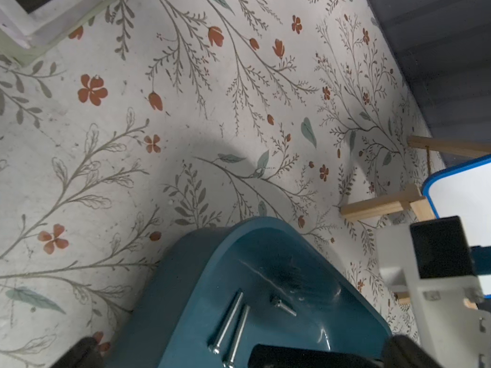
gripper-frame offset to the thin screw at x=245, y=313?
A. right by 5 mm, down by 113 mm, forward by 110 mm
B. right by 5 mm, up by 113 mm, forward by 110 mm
A
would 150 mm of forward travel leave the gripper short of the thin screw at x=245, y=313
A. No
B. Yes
A
